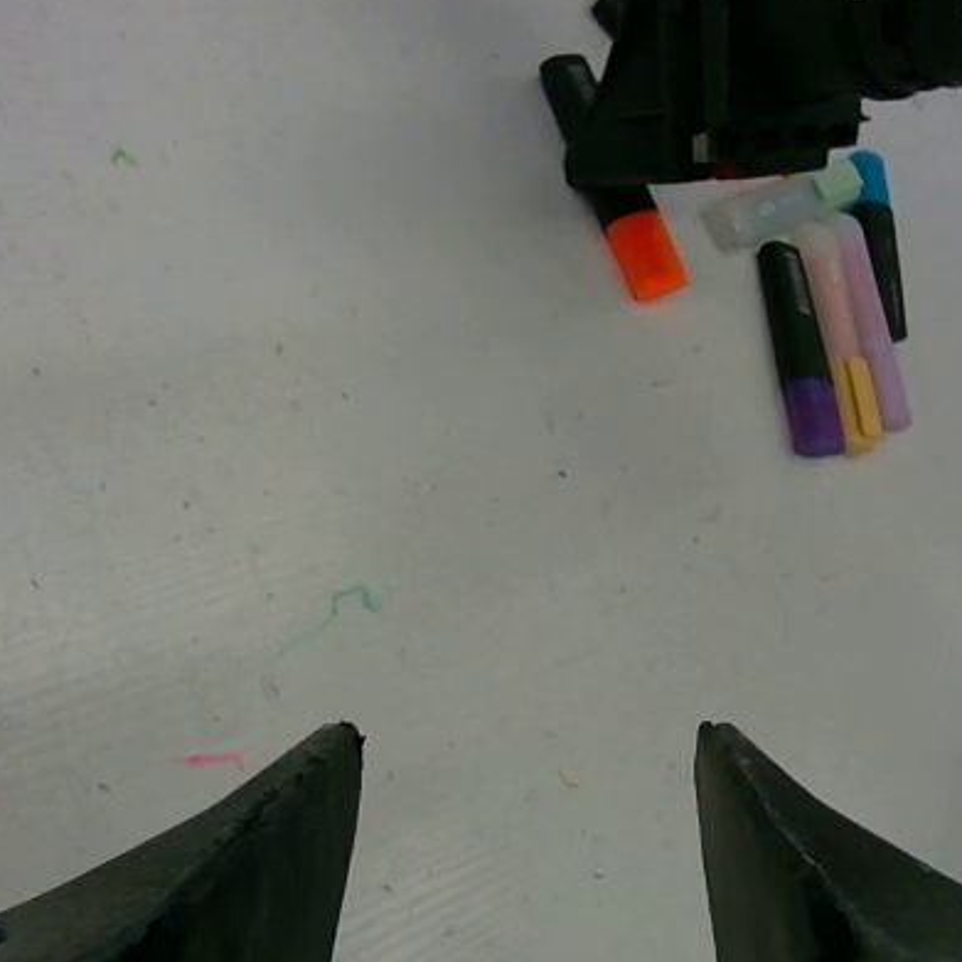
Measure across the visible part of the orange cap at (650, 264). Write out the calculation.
Physical size ~ 3.5 cm
Edge pixels: (628, 214), (664, 295)
Size in the image = sqrt((664 - 628)**2 + (295 - 214)**2) = 89 px
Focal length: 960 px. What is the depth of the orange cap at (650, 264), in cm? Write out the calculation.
Depth = focal length * physical size / size in the image = 960 * 3.5 / 89 = 37.8 cm
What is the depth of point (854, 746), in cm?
41.3
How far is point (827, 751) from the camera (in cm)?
40.2
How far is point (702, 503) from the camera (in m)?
0.392
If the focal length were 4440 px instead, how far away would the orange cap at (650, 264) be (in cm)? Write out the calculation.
Depth = focal length * physical size / size in the image = 4440 * 3.5 / 89 = 174.6 cm
